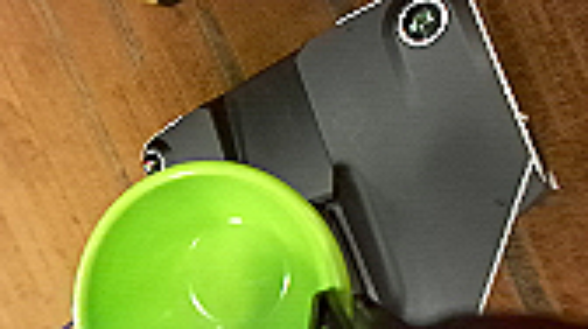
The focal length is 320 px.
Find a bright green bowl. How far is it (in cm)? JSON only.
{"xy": [211, 257], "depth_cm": 16.5}
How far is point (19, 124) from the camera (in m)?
1.38
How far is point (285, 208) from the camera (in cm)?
14.2
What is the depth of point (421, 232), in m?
0.41
